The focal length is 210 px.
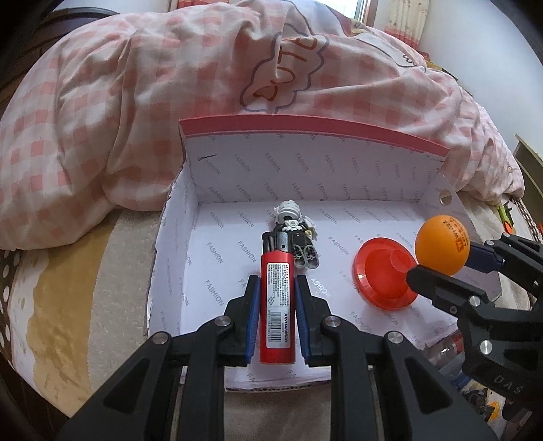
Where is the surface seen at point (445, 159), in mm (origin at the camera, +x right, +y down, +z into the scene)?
(195, -79, 171)

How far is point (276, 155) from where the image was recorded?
16.8cm

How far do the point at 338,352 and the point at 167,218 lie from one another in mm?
123

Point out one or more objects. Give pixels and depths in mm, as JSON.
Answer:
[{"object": "ball", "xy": [443, 245], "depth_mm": 87}, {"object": "white cardboard box", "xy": [305, 176], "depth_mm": 192}, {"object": "red lighter", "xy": [277, 305], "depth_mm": 107}]

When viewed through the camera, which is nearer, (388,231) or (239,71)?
(239,71)

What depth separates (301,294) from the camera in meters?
0.10

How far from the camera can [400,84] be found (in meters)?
0.14

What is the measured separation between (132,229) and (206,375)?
0.18 m

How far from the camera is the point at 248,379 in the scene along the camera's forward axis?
107 millimetres

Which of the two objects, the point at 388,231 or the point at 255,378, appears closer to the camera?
the point at 255,378

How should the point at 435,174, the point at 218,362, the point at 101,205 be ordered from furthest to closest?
the point at 435,174 → the point at 101,205 → the point at 218,362

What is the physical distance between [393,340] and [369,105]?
192mm

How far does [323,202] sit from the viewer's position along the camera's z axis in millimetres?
214

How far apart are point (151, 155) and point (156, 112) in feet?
0.13

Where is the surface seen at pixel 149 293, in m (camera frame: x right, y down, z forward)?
(-0.067, 0.035, 0.091)

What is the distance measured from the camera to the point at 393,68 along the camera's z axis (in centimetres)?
14.7

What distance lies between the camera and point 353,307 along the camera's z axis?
14.4 cm

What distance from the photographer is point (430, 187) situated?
203 mm
